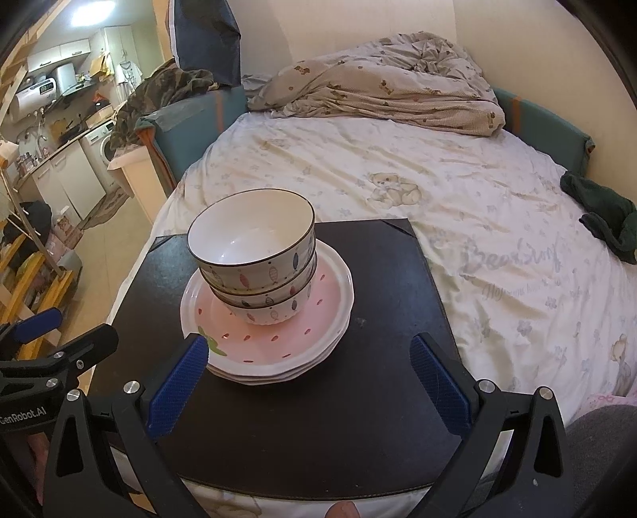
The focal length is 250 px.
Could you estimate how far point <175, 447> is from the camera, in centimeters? 17.9
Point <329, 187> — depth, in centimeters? 48.8
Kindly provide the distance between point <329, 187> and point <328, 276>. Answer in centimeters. 26.6
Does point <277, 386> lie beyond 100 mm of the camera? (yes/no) yes
